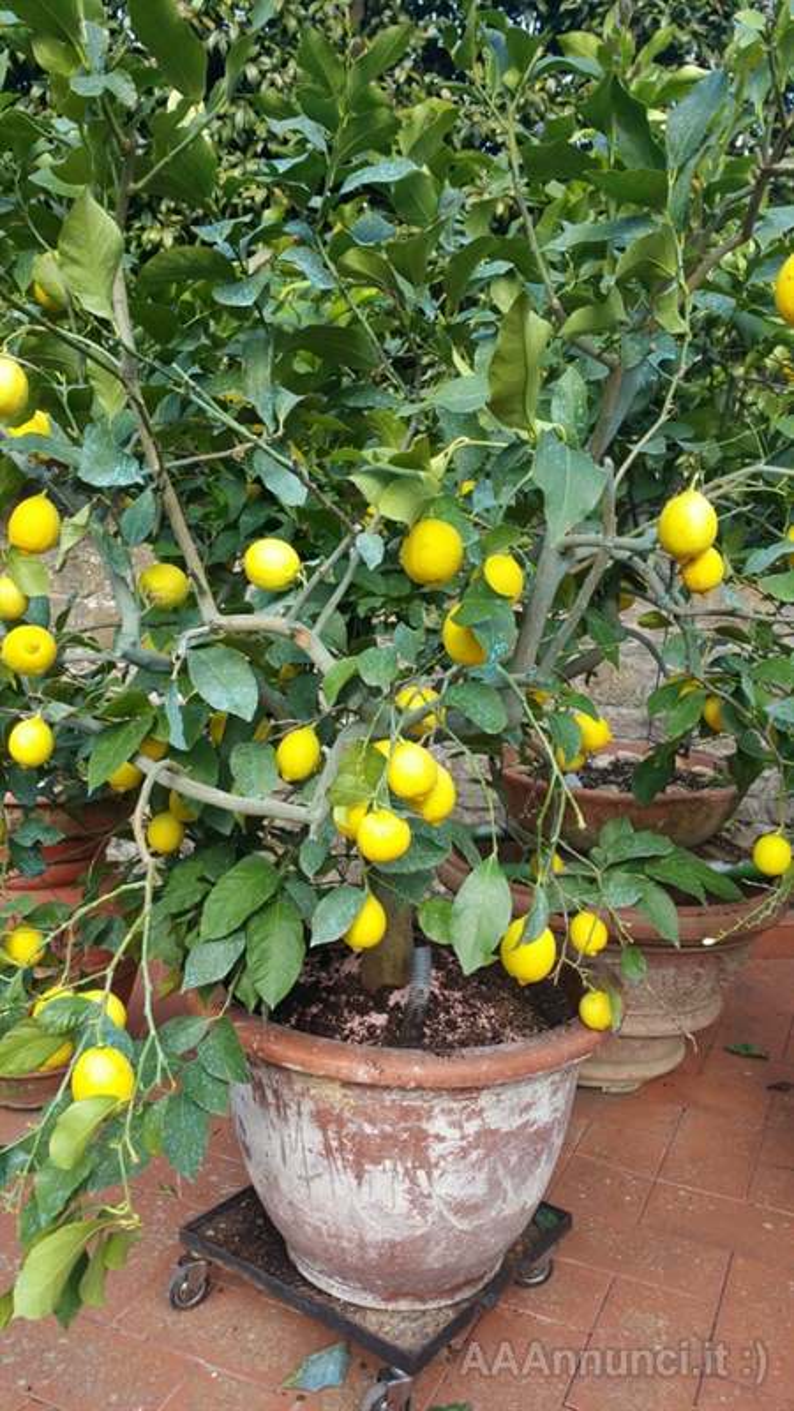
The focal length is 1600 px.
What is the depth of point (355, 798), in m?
1.795
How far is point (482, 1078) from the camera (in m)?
2.060
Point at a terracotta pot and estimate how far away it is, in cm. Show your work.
Pixel: (401, 1156)
Opposite edges: (249, 1166), (560, 1142)
Size in pixels = √((560 − 249)² + (1166 − 1142)²) = 312 px
Actual size ≈ 41.4 cm
Depth = focal length × actual size / size in pixels = 1600 × 41.4 / 312 = 212.3 cm
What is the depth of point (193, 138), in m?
1.701
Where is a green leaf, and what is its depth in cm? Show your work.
Pixel: (517, 364)
Opposite edges: (510, 425), (526, 295)
Size in pixels = √((526 − 510)² + (425 − 295)²) = 131 px
Actual size ≈ 12.8 cm
Depth = focal length × actual size / size in pixels = 1600 × 12.8 / 131 = 156.3 cm
